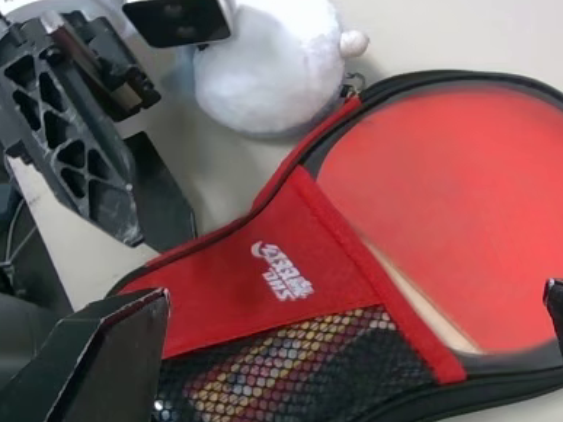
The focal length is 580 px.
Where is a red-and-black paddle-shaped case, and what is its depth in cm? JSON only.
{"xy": [271, 275], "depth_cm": 25.1}
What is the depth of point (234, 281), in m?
0.25
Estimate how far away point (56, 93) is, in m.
0.21
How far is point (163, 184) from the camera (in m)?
0.27
